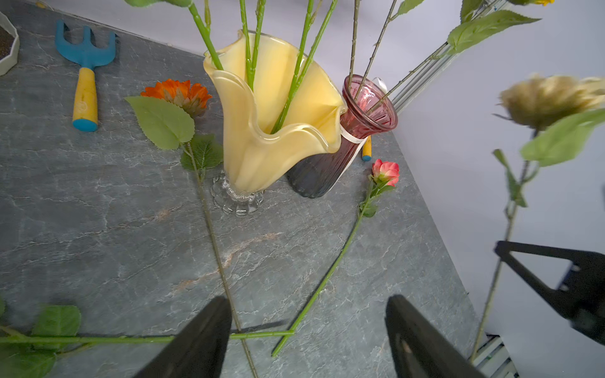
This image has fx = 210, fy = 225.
Relative to the spot at (544, 228), how far back does the spot at (477, 202) sit?
a. 2.3 cm
b. 10.0 cm
c. 20.6 cm
d. 4.8 cm
Answer:
b.
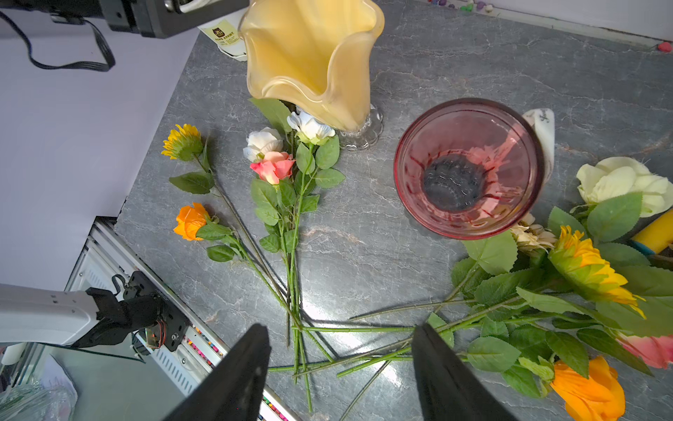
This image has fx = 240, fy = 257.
Relative to the spot at (432, 320), how far back does the spot at (114, 205) sit?
a. 28.5 cm
b. 50.7 cm
Answer:
a.
